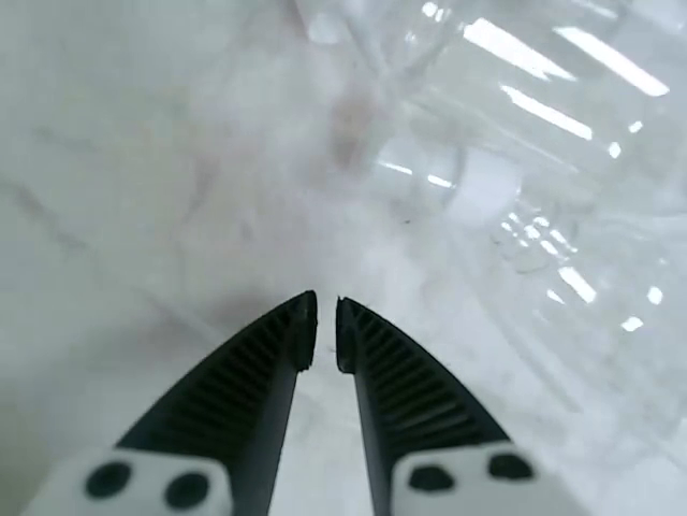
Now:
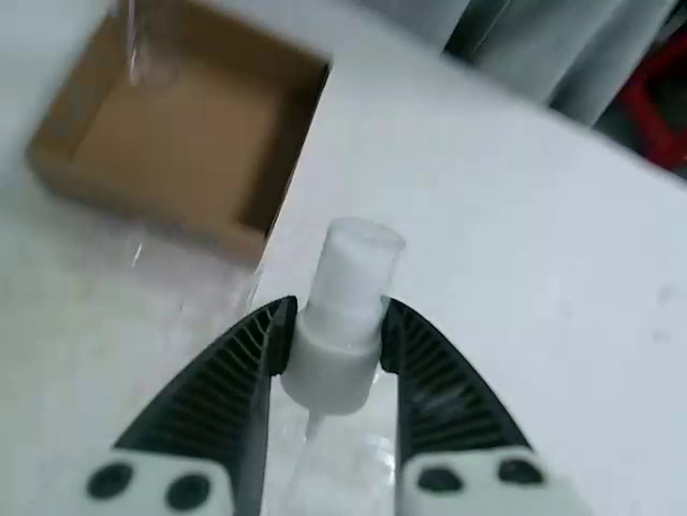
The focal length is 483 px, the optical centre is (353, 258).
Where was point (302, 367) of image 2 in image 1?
moved
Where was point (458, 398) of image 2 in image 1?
on the gripper
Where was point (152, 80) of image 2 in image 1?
out of view
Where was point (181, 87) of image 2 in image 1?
out of view
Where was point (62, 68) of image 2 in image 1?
out of view
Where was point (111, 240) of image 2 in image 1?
out of view
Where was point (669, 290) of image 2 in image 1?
out of view
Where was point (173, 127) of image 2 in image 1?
out of view
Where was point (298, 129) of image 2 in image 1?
out of view
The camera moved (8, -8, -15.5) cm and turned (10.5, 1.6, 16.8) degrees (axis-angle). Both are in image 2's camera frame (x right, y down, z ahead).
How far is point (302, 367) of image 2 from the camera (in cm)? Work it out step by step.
Same point in image 1: it moved, so can't triangulate
Estimated depth ≈ 13.2 cm
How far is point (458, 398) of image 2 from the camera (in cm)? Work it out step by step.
Same point in image 1: it moves with the camera, so can't triangulate
Estimated depth ≈ 9.8 cm
